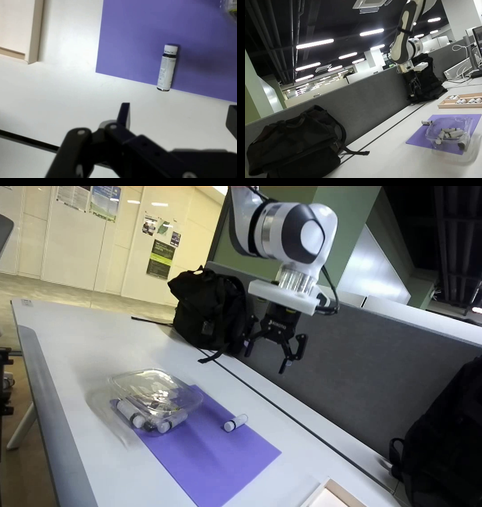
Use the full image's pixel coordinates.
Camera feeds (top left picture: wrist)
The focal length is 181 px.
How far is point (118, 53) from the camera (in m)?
0.32
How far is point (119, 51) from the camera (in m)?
0.32
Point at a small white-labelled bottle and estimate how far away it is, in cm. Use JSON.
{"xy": [166, 70], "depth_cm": 31.2}
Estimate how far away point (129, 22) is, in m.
0.31
